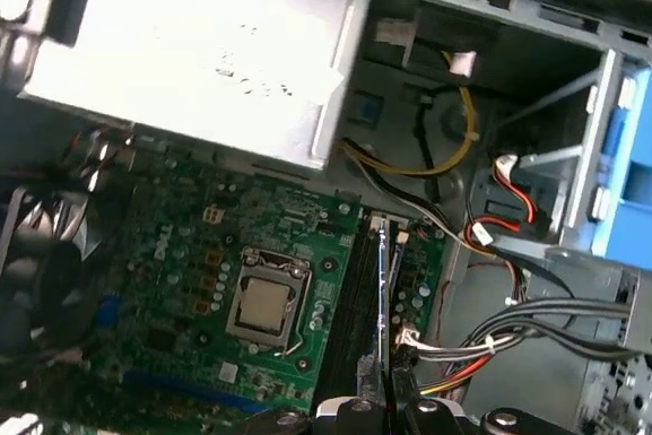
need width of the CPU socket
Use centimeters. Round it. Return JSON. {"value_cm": 5}
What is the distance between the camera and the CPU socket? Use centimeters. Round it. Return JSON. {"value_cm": 32}
